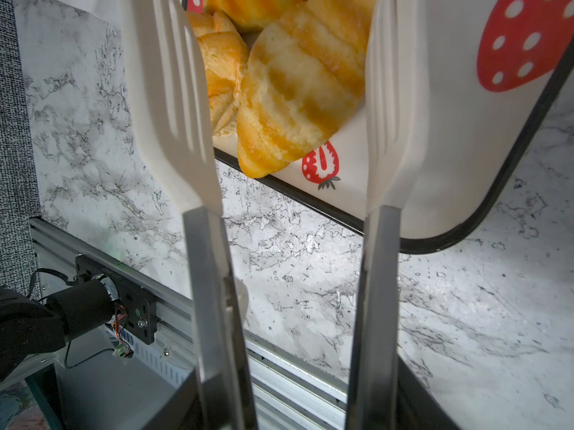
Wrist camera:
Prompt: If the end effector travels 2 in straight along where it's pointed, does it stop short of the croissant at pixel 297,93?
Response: Yes.

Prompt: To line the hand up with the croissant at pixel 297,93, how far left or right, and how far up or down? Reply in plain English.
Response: I'd say 0.4 in left and 3.2 in up.

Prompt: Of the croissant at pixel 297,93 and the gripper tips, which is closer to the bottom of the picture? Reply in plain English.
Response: The gripper tips are closer to the bottom edge than the croissant at pixel 297,93.

